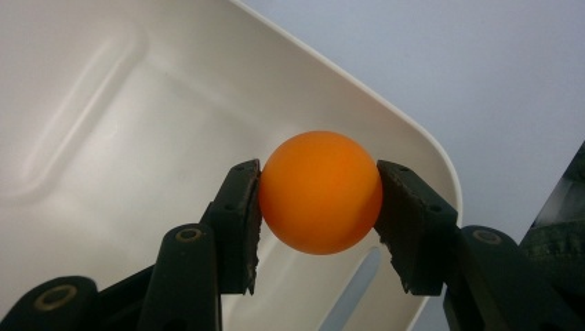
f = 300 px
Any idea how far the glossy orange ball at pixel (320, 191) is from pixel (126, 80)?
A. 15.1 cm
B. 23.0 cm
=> B. 23.0 cm
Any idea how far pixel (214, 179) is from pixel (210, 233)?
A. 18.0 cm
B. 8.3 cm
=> A. 18.0 cm
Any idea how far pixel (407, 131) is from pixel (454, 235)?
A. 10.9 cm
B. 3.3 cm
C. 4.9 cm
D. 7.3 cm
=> C. 4.9 cm
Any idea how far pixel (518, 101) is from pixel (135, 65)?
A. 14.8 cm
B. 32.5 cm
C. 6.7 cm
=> B. 32.5 cm
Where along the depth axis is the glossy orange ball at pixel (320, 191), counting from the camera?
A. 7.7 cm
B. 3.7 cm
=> A. 7.7 cm
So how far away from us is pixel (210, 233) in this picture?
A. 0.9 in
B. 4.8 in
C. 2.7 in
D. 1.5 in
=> C. 2.7 in
